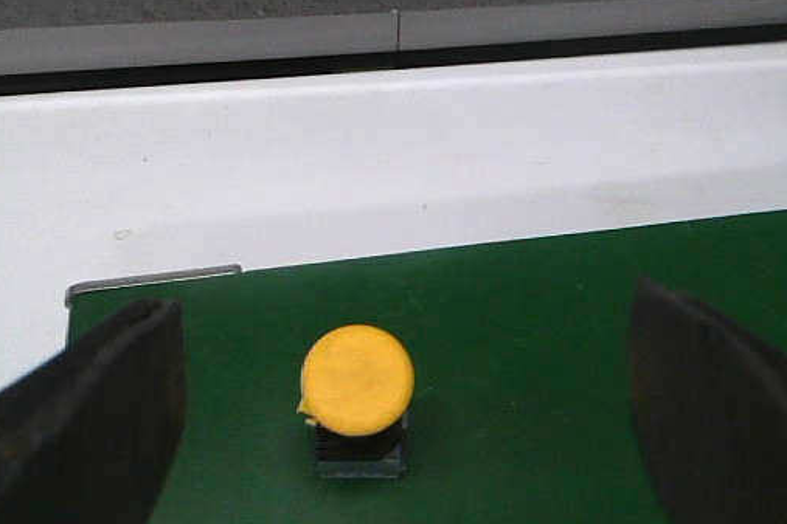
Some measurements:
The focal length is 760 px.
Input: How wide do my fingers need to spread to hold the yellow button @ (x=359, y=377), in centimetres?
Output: I'd estimate 3.8 centimetres.
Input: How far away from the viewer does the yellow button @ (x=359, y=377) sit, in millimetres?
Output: Somewhere near 262 millimetres.
